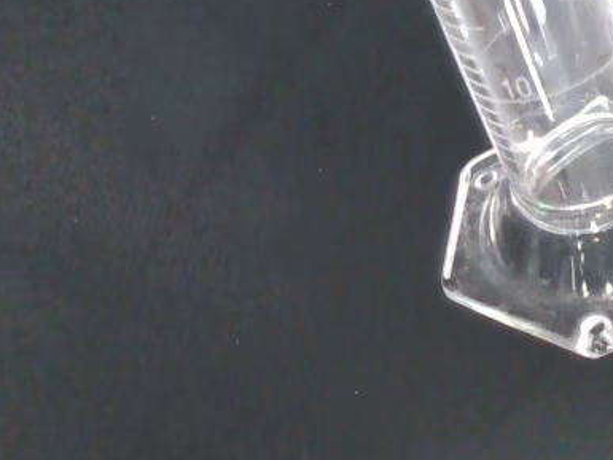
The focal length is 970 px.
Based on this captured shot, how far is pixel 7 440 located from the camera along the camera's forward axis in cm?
35.0

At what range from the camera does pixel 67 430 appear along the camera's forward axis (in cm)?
36.1

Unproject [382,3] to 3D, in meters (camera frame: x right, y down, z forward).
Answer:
(0.026, -0.077, 0.336)

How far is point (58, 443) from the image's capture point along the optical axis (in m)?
0.36

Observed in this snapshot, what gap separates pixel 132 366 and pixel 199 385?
0.03 metres

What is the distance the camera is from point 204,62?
31.5cm

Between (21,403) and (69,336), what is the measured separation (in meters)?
0.03

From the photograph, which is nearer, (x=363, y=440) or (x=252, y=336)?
(x=252, y=336)

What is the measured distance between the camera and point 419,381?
0.44 meters

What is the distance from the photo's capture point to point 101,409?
0.36m

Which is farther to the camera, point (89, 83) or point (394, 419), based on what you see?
point (394, 419)

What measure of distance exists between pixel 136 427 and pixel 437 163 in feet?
0.51

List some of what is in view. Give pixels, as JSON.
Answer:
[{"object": "cylinder", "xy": [521, 21]}]

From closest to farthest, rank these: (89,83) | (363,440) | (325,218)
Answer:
(89,83), (325,218), (363,440)

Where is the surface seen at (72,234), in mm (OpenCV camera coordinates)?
(-78, 2, 322)

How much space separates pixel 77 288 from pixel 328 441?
153 millimetres

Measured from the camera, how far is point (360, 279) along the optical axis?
0.39 meters

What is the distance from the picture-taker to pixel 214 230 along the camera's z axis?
34.8 centimetres
